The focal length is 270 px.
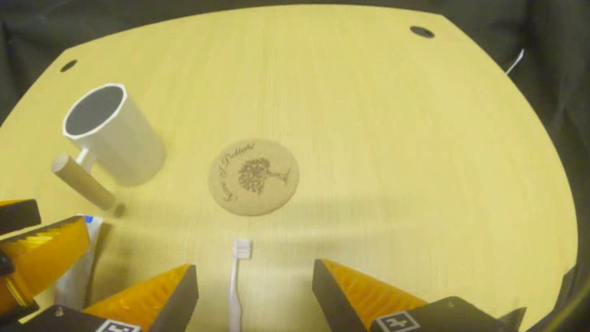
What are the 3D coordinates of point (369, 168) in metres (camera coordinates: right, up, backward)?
(0.071, -0.003, -0.240)

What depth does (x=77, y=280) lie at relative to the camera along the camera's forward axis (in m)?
0.148

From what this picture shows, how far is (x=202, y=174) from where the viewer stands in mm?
239

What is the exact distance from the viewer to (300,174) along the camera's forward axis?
0.237 meters

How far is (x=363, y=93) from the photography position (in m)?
0.296

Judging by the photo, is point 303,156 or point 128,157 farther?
point 303,156

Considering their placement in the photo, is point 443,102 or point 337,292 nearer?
point 337,292

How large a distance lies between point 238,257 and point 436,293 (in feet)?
0.577

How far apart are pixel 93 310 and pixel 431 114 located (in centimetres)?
35.1

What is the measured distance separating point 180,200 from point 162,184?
31 mm

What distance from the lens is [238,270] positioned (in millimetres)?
189

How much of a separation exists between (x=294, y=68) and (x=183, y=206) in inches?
9.50

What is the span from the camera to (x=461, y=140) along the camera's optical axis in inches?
10.17

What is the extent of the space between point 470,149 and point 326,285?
9.62 inches

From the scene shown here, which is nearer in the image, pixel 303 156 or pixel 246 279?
pixel 246 279

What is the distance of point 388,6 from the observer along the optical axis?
460 mm

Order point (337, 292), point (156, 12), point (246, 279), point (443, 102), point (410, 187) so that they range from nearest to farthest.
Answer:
point (337, 292) → point (246, 279) → point (410, 187) → point (443, 102) → point (156, 12)

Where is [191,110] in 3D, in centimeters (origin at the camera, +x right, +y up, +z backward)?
(-12.3, 7.6, -28.7)

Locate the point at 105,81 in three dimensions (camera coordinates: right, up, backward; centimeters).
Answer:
(-32.1, 16.5, -33.8)

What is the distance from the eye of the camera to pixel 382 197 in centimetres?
22.4

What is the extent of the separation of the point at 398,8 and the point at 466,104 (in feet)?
1.168

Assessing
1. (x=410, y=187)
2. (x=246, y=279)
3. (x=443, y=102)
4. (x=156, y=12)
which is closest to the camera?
(x=246, y=279)

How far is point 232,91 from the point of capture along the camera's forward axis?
0.303 m
